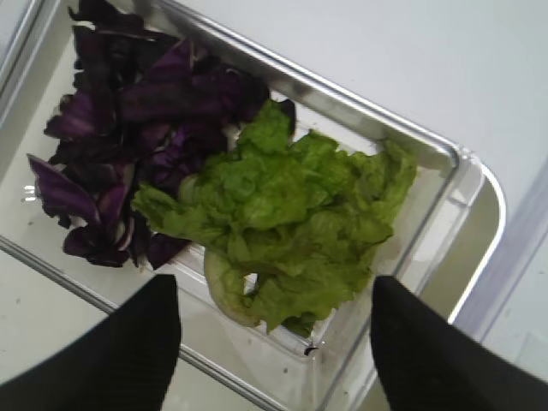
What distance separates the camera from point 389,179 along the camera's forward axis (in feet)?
0.679

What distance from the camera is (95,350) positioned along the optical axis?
79 millimetres

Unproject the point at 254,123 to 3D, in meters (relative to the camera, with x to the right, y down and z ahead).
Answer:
(-0.011, -0.035, 0.209)

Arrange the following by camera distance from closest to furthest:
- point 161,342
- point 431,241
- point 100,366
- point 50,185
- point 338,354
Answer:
point 100,366
point 161,342
point 431,241
point 338,354
point 50,185

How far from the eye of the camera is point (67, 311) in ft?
0.791

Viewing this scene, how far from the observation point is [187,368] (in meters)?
0.233

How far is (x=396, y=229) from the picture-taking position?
7.79 inches

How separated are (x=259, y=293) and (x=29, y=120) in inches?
6.43

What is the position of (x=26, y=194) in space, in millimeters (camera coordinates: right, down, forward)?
(-144, 1, 243)

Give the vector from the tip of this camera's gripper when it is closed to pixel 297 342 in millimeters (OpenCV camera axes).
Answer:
(11, 47, 105)

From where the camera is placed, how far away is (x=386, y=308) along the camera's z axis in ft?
0.340

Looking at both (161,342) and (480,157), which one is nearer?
(161,342)

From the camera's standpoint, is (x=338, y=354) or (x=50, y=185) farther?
(x=50, y=185)

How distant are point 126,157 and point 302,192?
0.298 ft

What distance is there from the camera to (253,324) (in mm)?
219

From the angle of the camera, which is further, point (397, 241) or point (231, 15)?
point (231, 15)

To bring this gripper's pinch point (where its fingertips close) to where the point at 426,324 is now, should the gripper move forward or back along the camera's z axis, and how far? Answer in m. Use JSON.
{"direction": "back", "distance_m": 0.030}

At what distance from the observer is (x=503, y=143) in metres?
0.211

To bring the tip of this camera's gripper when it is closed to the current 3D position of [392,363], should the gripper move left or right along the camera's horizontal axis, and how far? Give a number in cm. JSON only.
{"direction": "right", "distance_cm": 2.8}

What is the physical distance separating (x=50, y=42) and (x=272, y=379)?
0.220 metres

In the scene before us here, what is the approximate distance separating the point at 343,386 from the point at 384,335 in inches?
3.10

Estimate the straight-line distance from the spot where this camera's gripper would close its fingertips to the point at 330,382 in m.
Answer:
0.079

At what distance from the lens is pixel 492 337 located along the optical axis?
0.215m

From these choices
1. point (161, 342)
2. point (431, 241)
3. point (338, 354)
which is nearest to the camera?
point (161, 342)

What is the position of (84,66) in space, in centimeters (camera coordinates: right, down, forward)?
(-9.0, -5.9, 19.7)

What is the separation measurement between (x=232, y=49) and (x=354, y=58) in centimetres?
6.4
